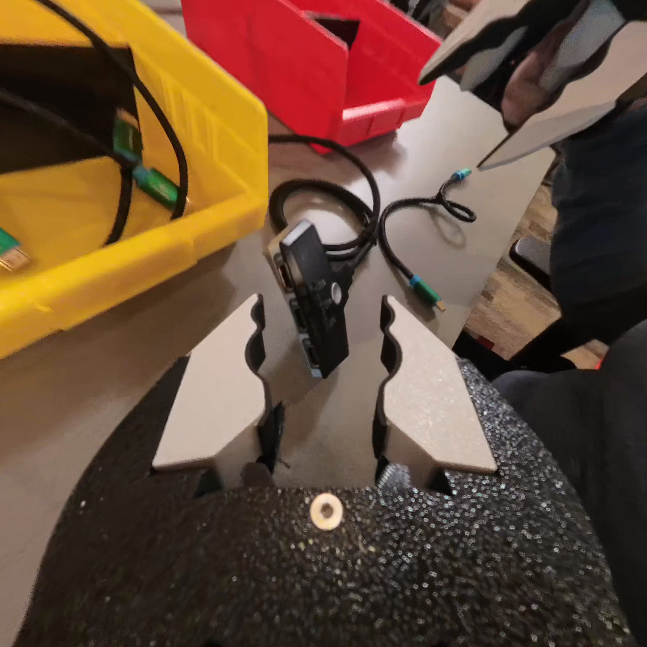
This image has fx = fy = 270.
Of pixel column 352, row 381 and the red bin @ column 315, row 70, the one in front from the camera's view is pixel column 352, row 381.
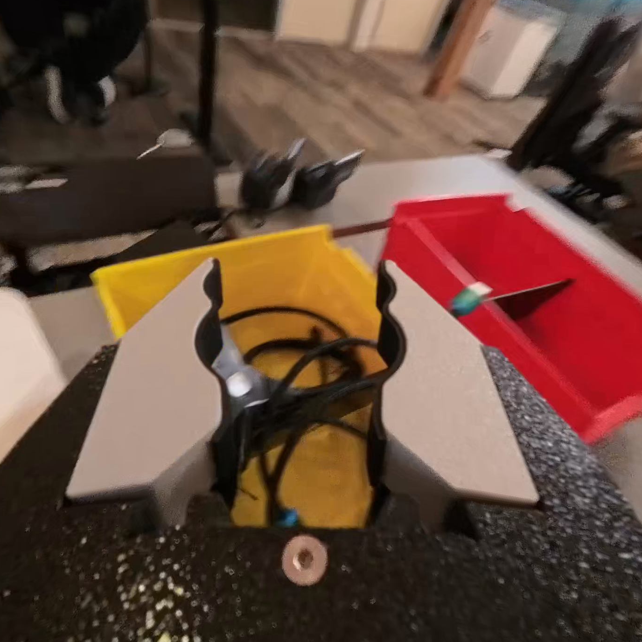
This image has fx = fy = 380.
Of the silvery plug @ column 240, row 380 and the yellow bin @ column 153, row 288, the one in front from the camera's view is the silvery plug.
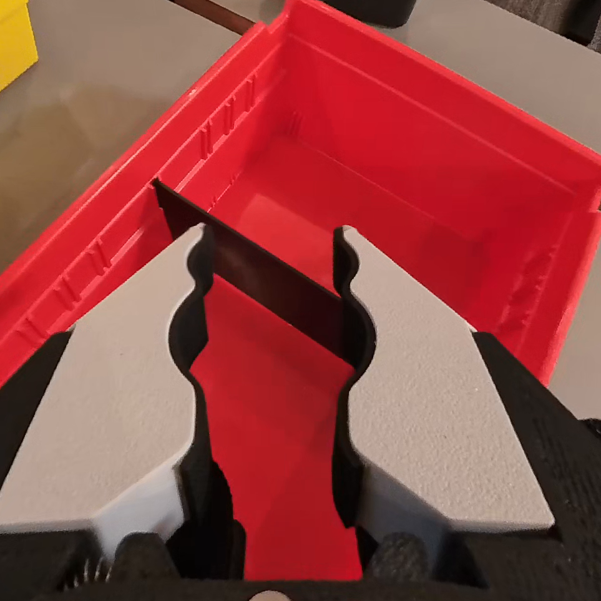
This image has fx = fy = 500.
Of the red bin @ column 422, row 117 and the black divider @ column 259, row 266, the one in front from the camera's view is the black divider.
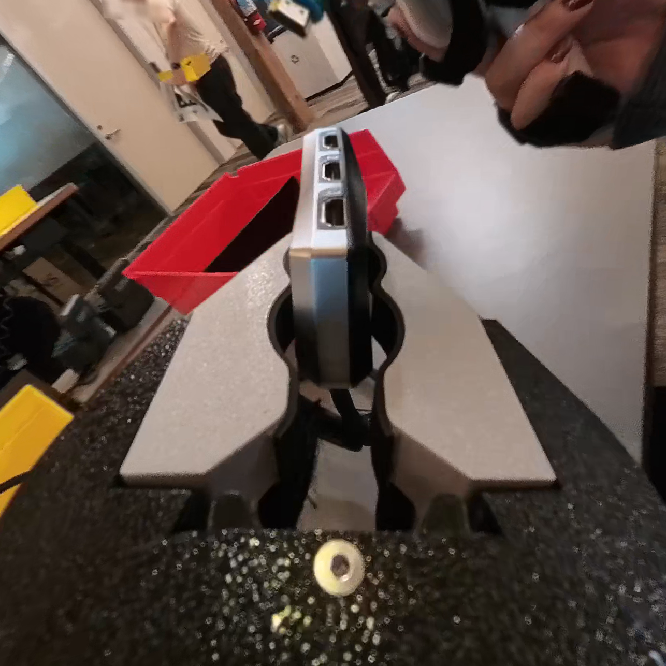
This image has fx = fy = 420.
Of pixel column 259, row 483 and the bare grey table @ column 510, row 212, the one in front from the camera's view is pixel column 259, row 483.
